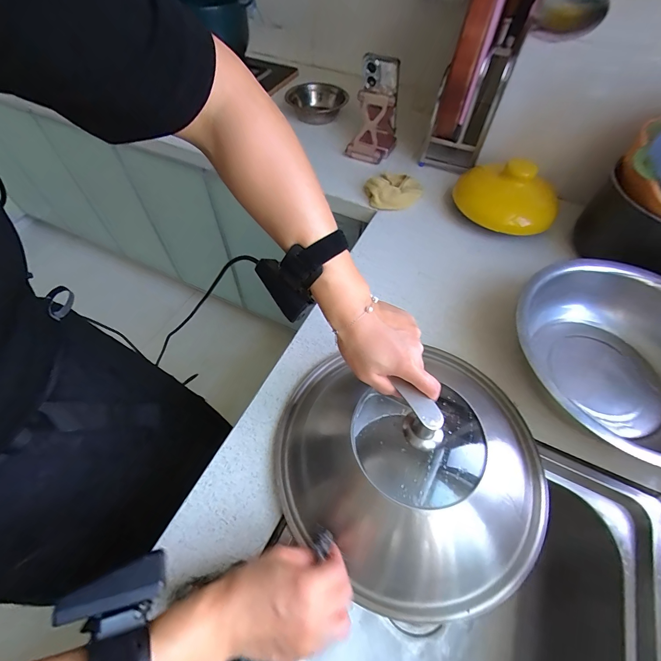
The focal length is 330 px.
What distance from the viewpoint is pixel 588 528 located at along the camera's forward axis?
427 millimetres

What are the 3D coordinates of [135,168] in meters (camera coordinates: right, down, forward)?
(-0.612, -0.509, 1.051)

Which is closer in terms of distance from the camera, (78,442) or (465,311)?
(78,442)

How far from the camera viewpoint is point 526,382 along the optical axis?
491 mm

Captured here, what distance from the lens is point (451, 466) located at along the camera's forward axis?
43.4 cm

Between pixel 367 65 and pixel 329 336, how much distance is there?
600 mm

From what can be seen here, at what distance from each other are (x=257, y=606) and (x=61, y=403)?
0.265 m

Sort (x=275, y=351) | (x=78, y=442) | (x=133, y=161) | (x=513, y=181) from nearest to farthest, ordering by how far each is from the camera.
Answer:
(x=78, y=442) < (x=513, y=181) < (x=133, y=161) < (x=275, y=351)

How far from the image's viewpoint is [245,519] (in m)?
0.389

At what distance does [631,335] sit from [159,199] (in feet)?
4.148

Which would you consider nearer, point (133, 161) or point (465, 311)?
point (465, 311)

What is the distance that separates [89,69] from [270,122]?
12.3 centimetres

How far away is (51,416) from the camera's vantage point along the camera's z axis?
0.322 metres

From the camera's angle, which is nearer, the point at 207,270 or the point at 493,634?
the point at 493,634

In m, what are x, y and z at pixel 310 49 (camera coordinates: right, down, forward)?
(-0.064, -0.907, 1.082)

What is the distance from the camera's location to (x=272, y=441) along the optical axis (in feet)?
1.447

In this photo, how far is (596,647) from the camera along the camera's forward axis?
1.412ft

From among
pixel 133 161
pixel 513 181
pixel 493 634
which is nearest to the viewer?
pixel 493 634

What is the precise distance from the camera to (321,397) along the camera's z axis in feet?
1.607

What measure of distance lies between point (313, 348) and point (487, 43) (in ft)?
2.083

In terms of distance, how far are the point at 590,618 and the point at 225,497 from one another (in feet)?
1.674

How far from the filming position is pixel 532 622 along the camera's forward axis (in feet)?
1.565

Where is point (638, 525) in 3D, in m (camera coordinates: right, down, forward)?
(0.369, 0.233, 0.401)
